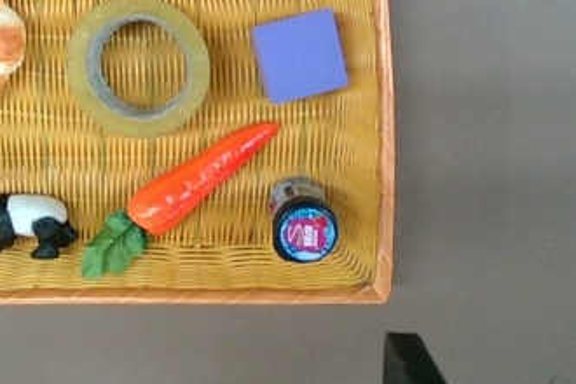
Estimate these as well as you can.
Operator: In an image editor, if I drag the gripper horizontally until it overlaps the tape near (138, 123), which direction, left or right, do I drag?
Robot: left
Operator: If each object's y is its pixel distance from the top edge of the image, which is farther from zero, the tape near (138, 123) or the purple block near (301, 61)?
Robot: the tape
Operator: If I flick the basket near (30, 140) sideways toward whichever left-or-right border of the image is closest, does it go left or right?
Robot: left
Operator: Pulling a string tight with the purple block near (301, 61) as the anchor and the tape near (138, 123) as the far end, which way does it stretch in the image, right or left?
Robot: left
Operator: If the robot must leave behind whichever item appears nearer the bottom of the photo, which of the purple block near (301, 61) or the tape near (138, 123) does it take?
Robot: the purple block
